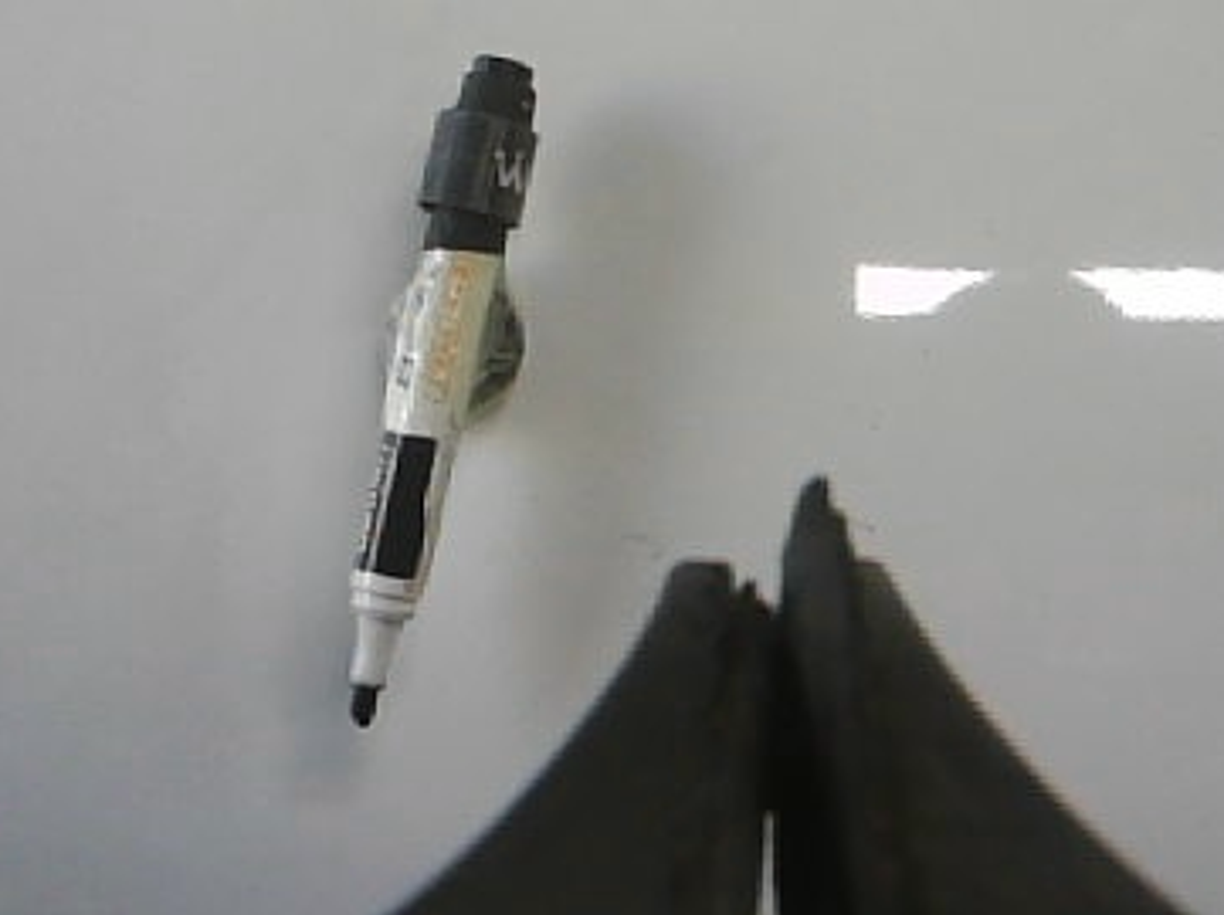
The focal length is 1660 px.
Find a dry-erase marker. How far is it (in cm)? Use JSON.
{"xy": [435, 388], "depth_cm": 33.9}
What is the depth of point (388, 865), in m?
0.35
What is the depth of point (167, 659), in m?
0.36
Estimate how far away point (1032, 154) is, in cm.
37.0
